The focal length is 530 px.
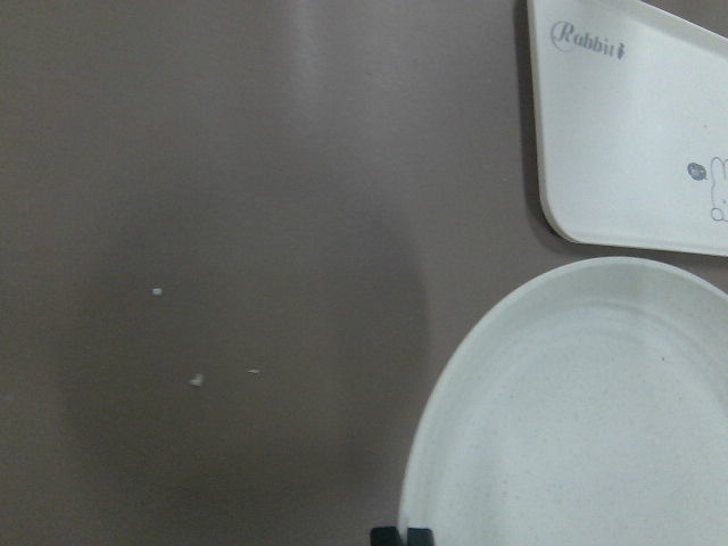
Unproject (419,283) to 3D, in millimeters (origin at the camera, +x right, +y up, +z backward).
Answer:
(34, -5, -326)

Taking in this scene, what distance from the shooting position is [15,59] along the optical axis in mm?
245

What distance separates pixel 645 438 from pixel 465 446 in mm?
79

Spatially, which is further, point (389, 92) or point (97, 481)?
point (389, 92)

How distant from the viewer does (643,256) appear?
0.427m

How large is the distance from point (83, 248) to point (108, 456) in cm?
9.6

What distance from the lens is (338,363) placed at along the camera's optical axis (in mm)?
295

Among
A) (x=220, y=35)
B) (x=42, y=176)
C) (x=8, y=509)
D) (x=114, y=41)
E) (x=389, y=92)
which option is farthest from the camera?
(x=389, y=92)

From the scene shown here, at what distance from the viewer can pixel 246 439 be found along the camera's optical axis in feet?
0.876

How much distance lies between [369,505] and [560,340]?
0.152 meters

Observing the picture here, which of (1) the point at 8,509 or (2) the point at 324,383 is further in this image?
(2) the point at 324,383

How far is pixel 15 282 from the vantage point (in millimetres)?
232

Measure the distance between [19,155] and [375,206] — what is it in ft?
0.600

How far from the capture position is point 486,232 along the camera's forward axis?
1.169 ft

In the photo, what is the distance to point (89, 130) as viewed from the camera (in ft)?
0.836

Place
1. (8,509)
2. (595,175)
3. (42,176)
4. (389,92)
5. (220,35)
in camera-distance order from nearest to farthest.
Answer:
(8,509), (42,176), (220,35), (389,92), (595,175)

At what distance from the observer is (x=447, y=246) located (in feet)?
1.116

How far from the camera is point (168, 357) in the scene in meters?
0.256

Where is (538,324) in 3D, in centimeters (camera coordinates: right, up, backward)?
(6.6, -1.8, -20.1)

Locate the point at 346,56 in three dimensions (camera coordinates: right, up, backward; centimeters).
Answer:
(-1.1, 13.6, -32.7)

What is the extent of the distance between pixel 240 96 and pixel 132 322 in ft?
0.442

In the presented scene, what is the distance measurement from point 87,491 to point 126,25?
22.7 cm

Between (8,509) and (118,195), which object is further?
(118,195)
